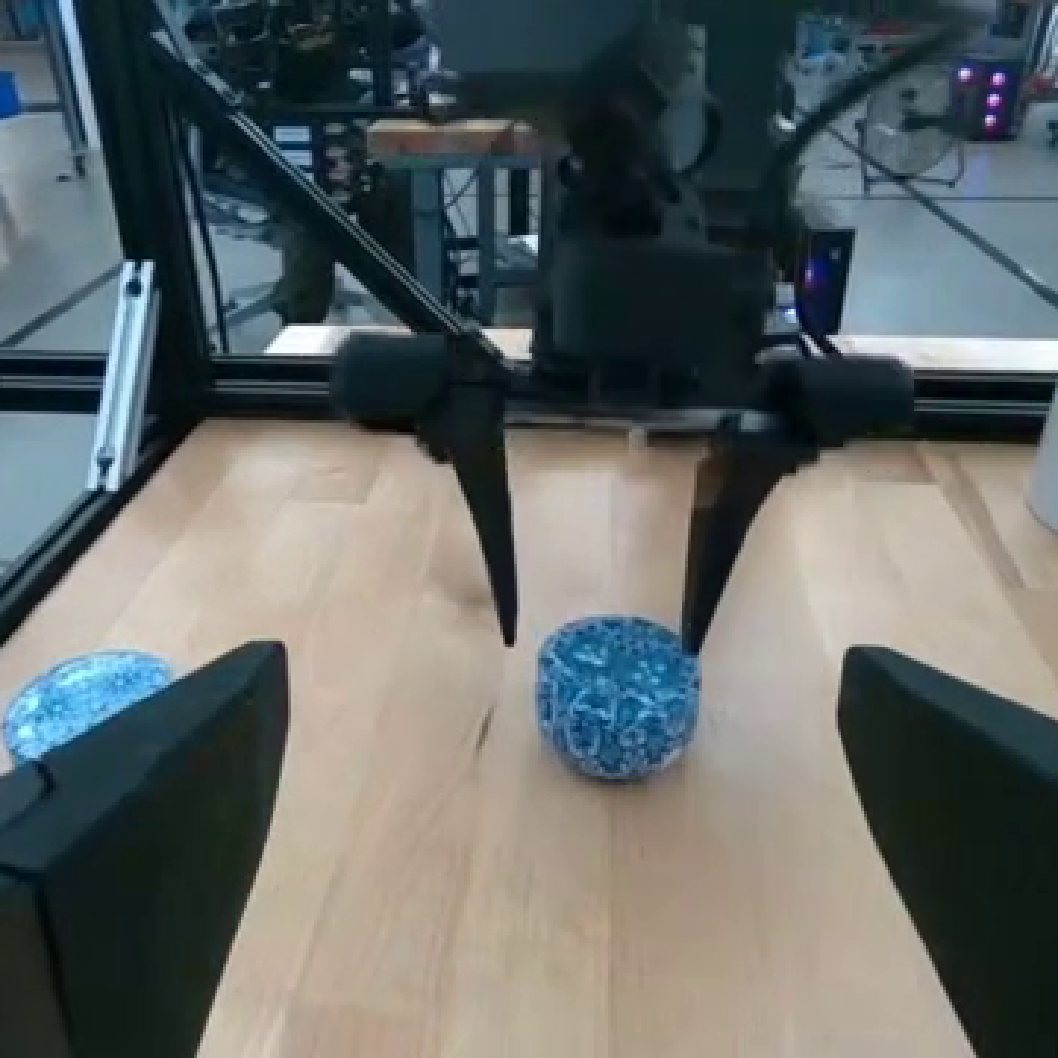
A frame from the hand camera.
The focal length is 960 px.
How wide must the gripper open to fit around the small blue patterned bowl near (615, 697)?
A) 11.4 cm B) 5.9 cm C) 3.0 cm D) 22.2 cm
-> B)
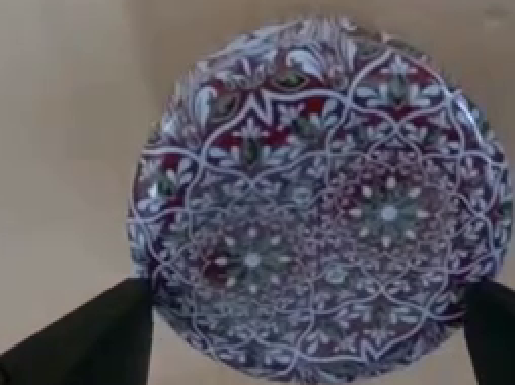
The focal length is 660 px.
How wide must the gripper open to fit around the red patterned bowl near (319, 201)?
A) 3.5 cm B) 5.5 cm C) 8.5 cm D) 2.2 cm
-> B)
